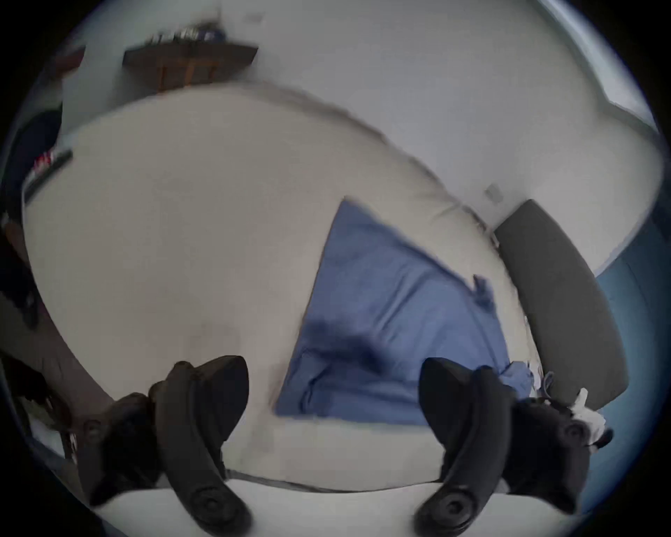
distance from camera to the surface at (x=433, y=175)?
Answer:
Looks like 119.5cm.
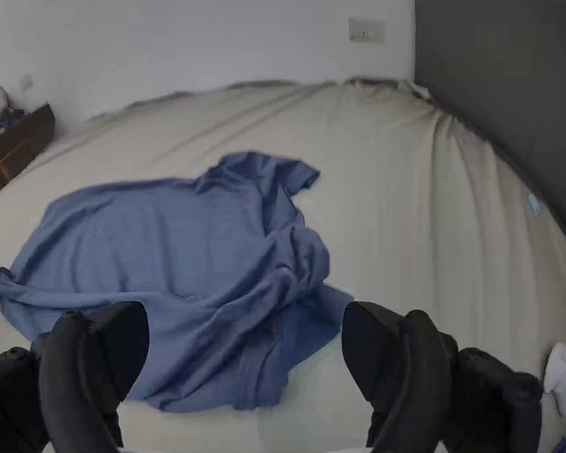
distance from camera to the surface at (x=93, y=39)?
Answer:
Looks like 64.3cm.
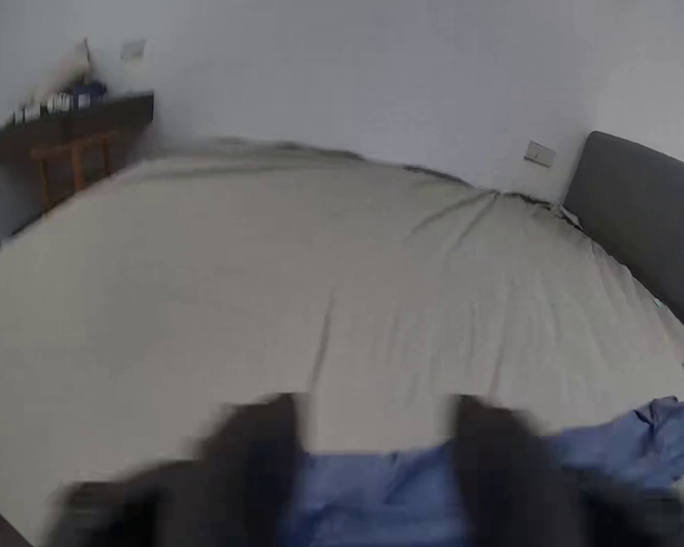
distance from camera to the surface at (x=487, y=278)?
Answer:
Looks like 59.1cm.
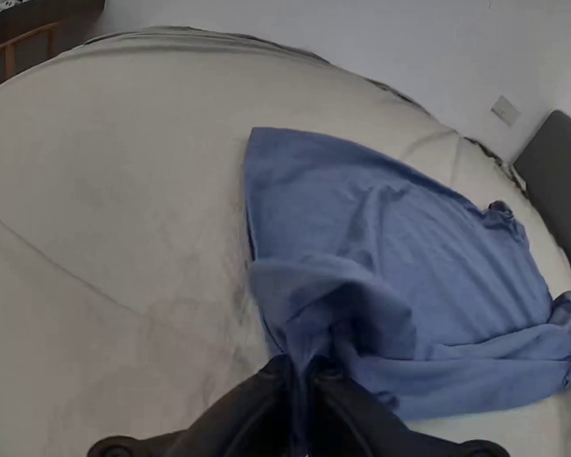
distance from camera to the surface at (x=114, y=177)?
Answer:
Looks like 20.0cm.
